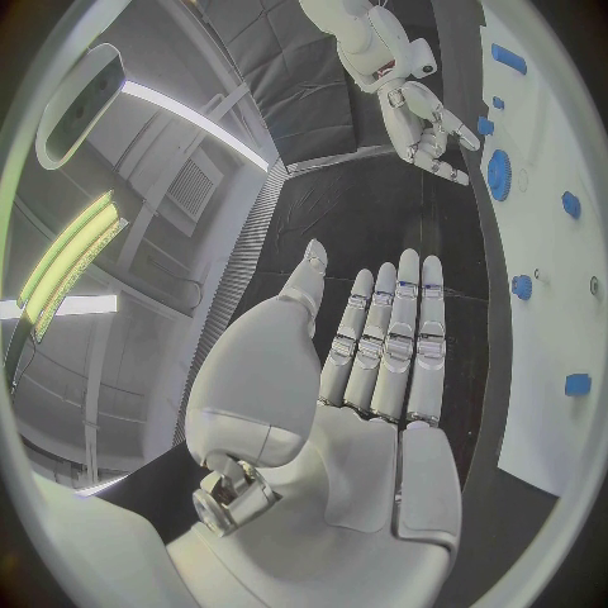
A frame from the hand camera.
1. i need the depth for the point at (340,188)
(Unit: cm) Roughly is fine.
Roughly 102 cm from the viewpoint.
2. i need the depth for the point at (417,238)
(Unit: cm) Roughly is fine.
Roughly 66 cm from the viewpoint.
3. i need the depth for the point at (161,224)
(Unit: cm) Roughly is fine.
Roughly 147 cm from the viewpoint.
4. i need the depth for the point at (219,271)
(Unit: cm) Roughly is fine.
Roughly 181 cm from the viewpoint.
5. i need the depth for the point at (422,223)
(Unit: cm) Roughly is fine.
Roughly 66 cm from the viewpoint.
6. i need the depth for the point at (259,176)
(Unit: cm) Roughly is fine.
Roughly 196 cm from the viewpoint.
